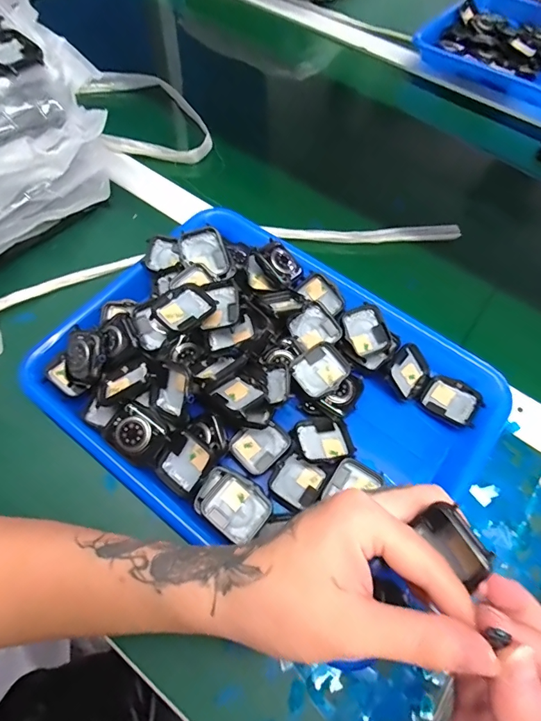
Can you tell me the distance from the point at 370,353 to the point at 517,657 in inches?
9.02

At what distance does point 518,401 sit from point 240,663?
30.0 cm

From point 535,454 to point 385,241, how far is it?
24.7cm

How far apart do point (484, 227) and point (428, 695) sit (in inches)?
38.33

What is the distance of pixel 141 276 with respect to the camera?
37.4 cm

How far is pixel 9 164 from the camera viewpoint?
346 mm

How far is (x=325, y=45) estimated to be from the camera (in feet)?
2.21

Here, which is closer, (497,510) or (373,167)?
(497,510)

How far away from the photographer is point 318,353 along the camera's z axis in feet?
1.11

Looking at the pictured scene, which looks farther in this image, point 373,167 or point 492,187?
point 373,167

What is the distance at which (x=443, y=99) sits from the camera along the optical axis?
598 millimetres

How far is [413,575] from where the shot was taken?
0.18m

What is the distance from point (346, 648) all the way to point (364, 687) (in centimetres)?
12.8

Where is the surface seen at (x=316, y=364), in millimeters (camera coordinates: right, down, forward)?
(38, 3, 338)

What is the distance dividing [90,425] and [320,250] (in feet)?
0.94

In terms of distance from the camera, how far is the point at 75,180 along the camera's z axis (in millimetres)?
399

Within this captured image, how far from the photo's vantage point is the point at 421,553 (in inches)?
7.33

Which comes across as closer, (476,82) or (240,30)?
(476,82)

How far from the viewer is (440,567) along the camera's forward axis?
0.605 feet

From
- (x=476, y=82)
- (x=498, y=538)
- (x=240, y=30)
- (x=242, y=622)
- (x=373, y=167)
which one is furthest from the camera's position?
(x=373, y=167)

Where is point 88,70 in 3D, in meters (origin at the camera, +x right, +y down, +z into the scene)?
(-0.159, -0.255, 0.360)

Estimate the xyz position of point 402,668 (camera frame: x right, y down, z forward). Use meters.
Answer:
(0.087, 0.204, 0.271)

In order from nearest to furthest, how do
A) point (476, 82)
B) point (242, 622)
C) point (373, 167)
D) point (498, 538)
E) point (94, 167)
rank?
point (242, 622) < point (498, 538) < point (94, 167) < point (476, 82) < point (373, 167)
